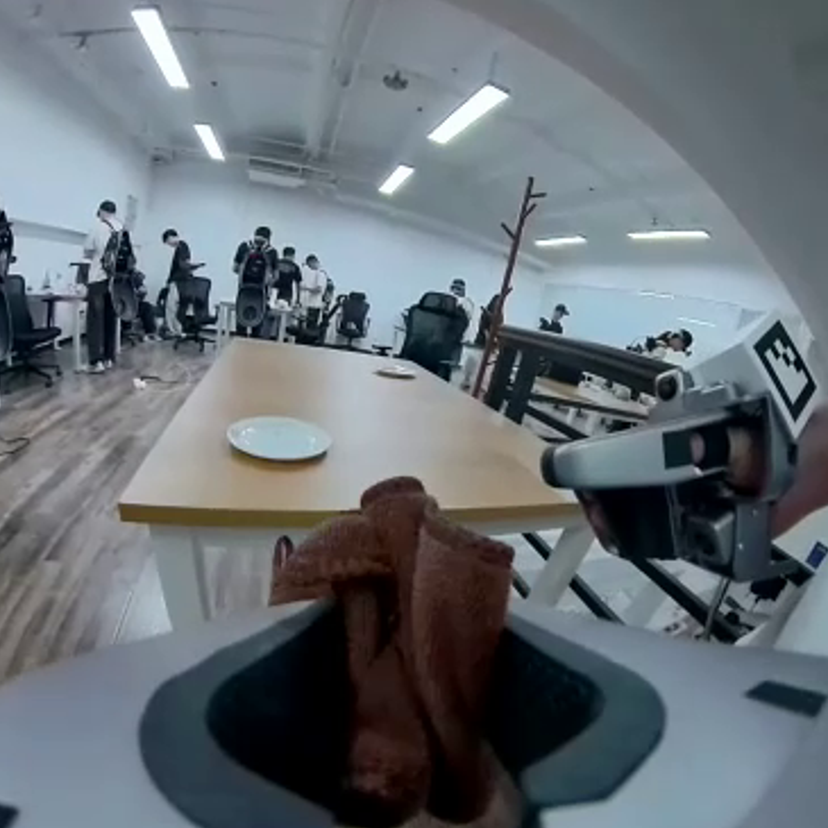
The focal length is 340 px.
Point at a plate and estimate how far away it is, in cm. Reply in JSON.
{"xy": [282, 441], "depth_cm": 48.6}
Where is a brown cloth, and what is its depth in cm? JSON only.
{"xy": [411, 717], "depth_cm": 7.6}
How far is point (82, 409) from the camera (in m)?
1.891
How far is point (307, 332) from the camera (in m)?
4.415
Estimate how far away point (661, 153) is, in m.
2.323
